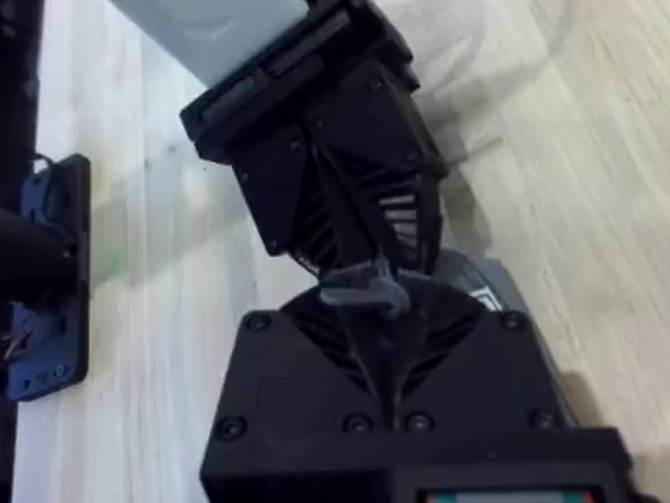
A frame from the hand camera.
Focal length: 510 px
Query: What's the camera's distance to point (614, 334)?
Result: About 24.3 centimetres
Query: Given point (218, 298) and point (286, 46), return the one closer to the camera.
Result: Point (286, 46)
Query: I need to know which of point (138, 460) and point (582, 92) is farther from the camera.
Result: Point (138, 460)
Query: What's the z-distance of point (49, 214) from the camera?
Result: About 45.8 centimetres
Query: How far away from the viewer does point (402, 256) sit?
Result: About 21.6 centimetres
